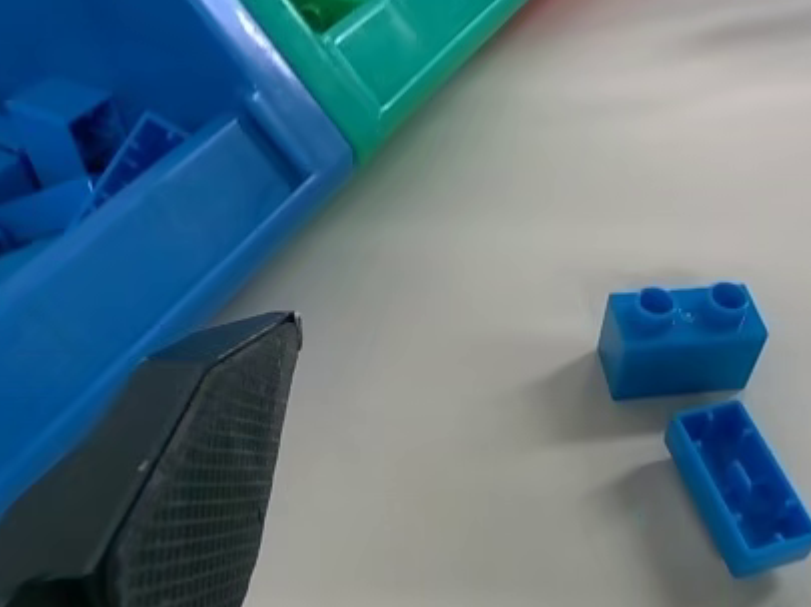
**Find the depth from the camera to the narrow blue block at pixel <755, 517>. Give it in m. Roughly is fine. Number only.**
0.16

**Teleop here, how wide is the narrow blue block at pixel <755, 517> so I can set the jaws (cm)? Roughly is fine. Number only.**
2

